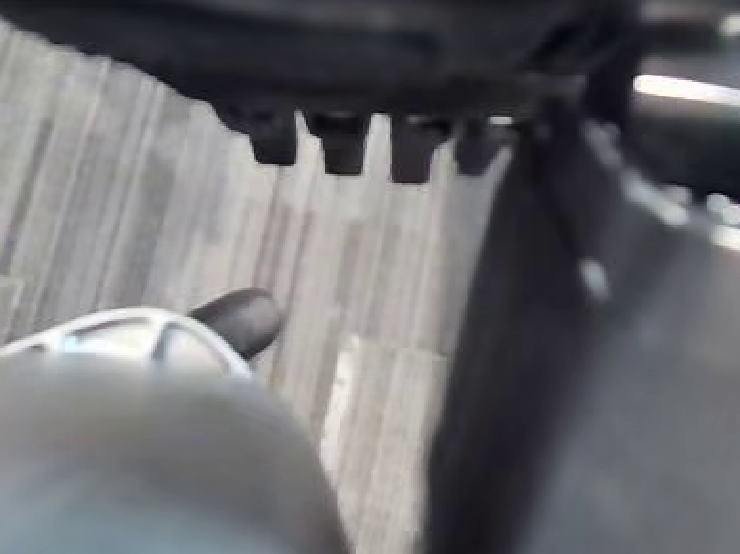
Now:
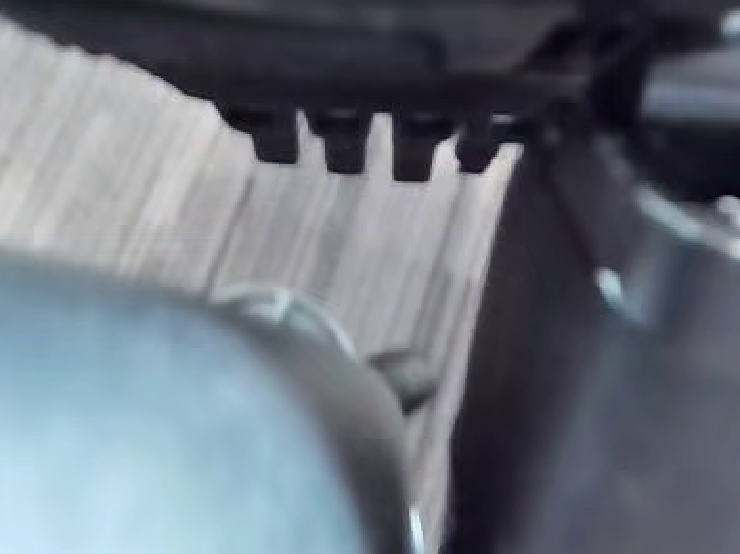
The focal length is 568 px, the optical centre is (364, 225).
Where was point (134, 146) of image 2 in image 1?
out of view
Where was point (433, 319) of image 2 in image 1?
[264, 244]
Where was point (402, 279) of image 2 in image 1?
[227, 207]
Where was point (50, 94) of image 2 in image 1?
out of view
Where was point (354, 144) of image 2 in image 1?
on the gripper
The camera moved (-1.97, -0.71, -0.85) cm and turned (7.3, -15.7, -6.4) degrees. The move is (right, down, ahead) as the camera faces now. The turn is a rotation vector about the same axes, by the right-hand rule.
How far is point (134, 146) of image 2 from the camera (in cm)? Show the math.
In image 1: out of view, so can't triangulate
Depth ≈ 68.1 cm
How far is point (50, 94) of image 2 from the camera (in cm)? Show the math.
In image 1: out of view, so can't triangulate
Depth ≈ 69.8 cm
